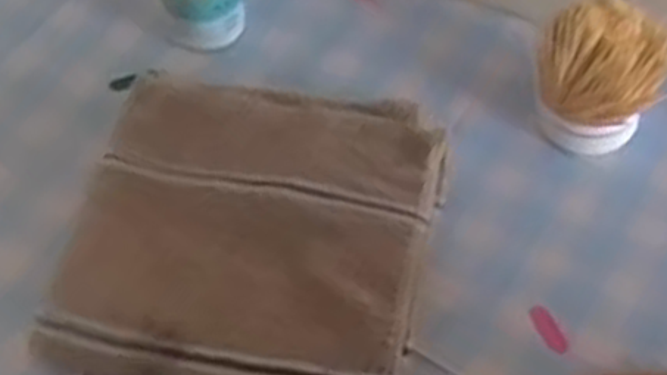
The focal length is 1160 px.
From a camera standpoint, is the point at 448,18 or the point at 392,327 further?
the point at 448,18

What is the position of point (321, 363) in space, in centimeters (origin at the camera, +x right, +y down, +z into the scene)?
(-0.5, 7.9, 52.3)

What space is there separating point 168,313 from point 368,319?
0.316 ft

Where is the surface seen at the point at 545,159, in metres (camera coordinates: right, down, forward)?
(0.115, -0.015, 0.625)

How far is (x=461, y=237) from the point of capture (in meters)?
0.59

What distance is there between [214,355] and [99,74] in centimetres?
22.5

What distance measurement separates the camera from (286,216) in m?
0.56

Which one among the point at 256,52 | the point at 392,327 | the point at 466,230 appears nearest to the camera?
the point at 392,327

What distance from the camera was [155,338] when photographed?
1.747ft

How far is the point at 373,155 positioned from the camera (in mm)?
590

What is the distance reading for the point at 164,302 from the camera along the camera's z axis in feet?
1.83

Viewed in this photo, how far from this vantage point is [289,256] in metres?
0.55

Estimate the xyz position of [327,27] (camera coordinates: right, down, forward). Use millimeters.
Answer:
(-3, -95, 692)

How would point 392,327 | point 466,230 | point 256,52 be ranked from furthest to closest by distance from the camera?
point 256,52, point 466,230, point 392,327

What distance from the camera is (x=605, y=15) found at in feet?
2.01

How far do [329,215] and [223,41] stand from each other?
0.16 meters

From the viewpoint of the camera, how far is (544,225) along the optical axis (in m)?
0.60

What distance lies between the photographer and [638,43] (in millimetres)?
603

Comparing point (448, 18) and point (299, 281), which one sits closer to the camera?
point (299, 281)

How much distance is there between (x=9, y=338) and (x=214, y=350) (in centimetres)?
10.7

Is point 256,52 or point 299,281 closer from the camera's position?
point 299,281

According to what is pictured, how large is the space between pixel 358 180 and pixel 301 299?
0.07m

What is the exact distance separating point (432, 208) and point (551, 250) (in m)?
0.07
